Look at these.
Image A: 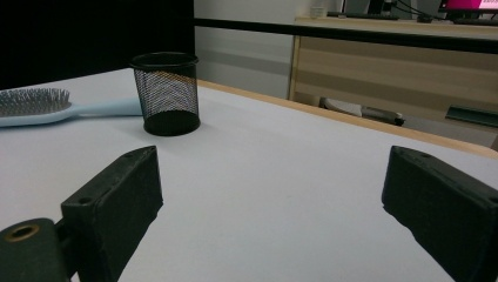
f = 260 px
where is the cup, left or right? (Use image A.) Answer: left
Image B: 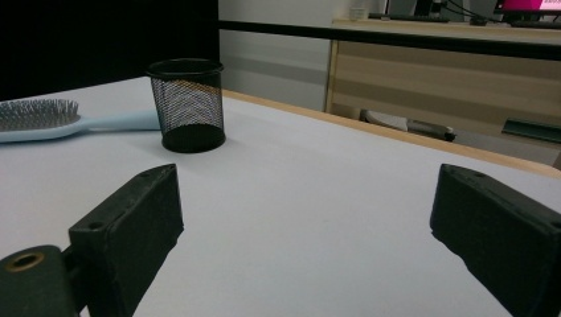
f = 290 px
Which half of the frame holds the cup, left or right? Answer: left
